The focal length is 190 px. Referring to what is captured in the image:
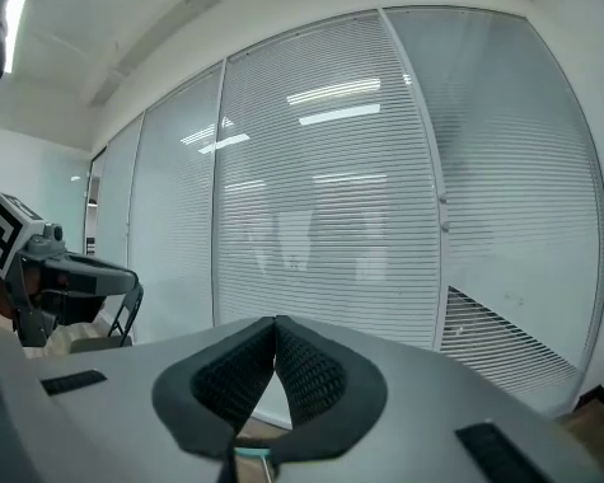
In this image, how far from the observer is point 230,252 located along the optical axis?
100.4cm

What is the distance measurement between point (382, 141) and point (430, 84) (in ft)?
1.278

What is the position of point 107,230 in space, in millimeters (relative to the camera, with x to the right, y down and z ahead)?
(-2223, -64, 1573)

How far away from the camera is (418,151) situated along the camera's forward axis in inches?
26.98

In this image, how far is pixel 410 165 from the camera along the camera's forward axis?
703 millimetres

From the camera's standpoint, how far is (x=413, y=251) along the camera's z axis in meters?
0.716

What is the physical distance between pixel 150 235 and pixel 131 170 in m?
0.808

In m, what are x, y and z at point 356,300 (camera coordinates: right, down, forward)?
(0.231, 0.250, 0.798)

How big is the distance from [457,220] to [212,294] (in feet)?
4.093

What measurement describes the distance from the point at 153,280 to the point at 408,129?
1.883 metres

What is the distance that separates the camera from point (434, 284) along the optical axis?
69.3 cm

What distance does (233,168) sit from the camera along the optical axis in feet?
3.230

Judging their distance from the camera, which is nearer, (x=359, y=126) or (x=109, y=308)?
(x=359, y=126)

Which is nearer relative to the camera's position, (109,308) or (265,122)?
(265,122)

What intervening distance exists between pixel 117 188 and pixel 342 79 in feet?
7.690

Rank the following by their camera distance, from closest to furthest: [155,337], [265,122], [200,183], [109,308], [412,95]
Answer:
[412,95] < [265,122] < [200,183] < [155,337] < [109,308]

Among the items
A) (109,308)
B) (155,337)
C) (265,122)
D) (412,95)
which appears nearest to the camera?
(412,95)

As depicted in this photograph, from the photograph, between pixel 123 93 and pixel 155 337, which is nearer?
pixel 155 337

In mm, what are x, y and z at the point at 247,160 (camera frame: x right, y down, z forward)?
(-293, -438, 954)

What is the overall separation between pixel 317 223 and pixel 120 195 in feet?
6.833

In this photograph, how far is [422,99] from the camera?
64.9 centimetres

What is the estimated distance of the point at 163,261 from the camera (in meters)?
1.190

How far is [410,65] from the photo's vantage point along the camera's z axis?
646mm
